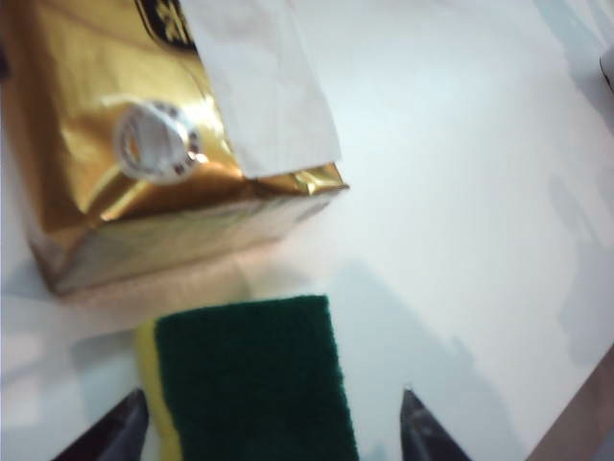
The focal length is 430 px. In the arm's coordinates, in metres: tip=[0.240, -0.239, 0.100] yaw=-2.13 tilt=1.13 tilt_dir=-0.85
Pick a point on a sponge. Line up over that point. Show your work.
Sponge: at (244, 381)
Spot straight below the gripper: (192, 429)
Gap right in the picture ≈ 0.015 m
Gap up in the picture ≈ 0.015 m
Picture right, in the arm's axes = (cos(yaw), sin(yaw)) = (cos(-2.13), sin(-2.13)) = (-0.531, -0.848)
Picture up, in the arm's axes = (-sin(yaw), cos(yaw)) = (0.848, -0.531)
Move = gap right × picture right + gap up × picture up = 0.015 × (-0.531, -0.848) + 0.015 × (0.848, -0.531) = (0.005, -0.021) m
Target = tip + move = (0.240, -0.239) + (0.005, -0.021) = (0.245, -0.260) m
Distance to move = √(0.005² + (-0.021)²) = 0.022 m
Lined up already (within 0.02 m)? 0.022 ≥ 0.02, so no
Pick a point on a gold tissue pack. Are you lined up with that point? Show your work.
Gold tissue pack: at (137, 187)
Spot straight below the gripper: (192, 429)
Gap right in the picture ≈ -0.036 m
Gap up in the picture ≈ 0.053 m
Picture right, in the arm's axes = (cos(yaw), sin(yaw)) = (cos(-2.13), sin(-2.13)) = (-0.531, -0.848)
Picture up, in the arm's axes = (-sin(yaw), cos(yaw)) = (0.848, -0.531)
Move = gap right × picture right + gap up × picture up = -0.036 × (-0.531, -0.848) + 0.053 × (0.848, -0.531) = (0.064, 0.002) m
Target = tip + move = (0.240, -0.239) + (0.064, 0.002) = (0.304, -0.237) m
Distance to move = √(0.064² + 0.002²) = 0.064 m
Lined up (within 0.02 m)? 0.064 ≥ 0.02, so no
